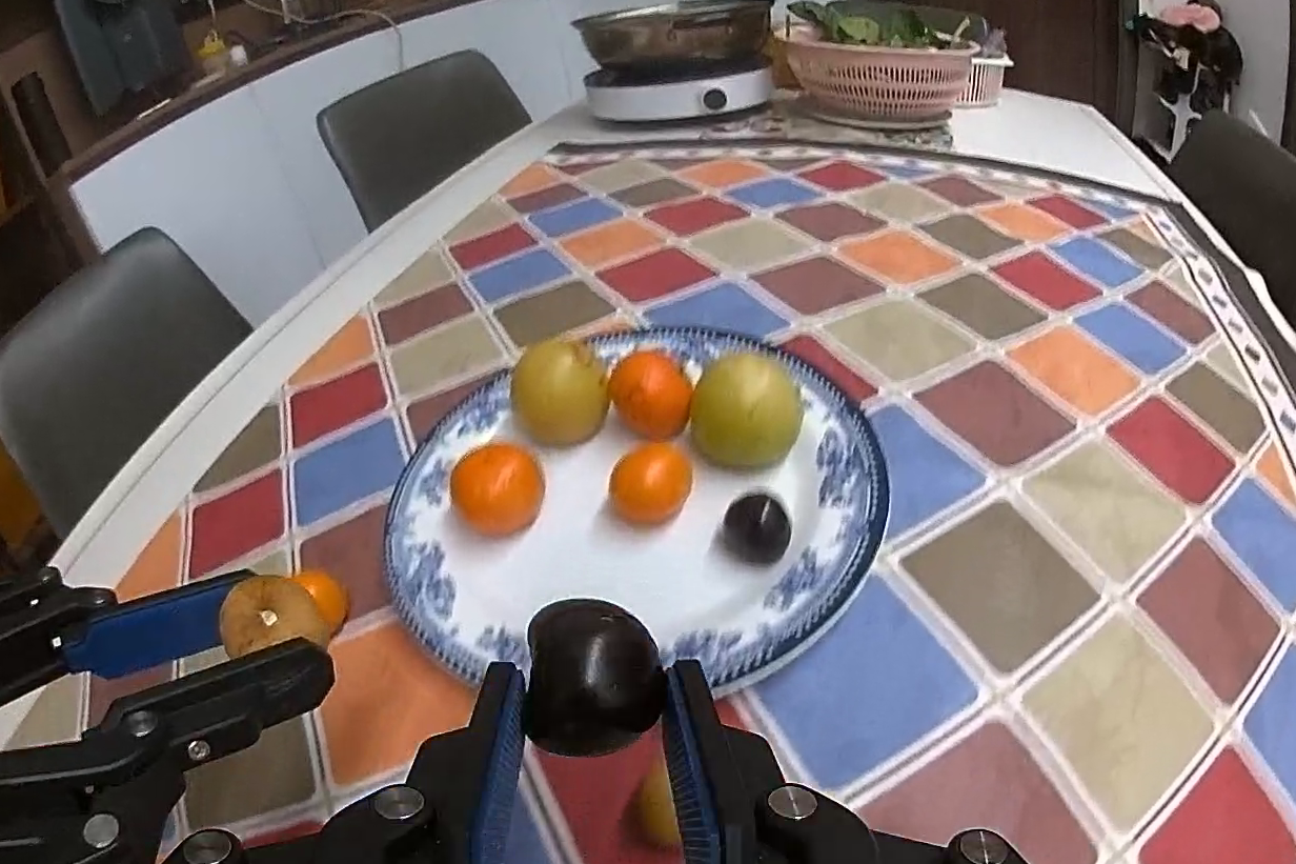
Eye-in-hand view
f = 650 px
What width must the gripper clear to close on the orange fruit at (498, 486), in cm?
4 cm.
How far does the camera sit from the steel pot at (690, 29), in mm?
568 mm.
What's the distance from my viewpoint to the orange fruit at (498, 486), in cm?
26 cm.
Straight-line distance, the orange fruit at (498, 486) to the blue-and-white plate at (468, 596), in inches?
2 in.
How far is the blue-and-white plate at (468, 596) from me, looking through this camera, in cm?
25 cm.
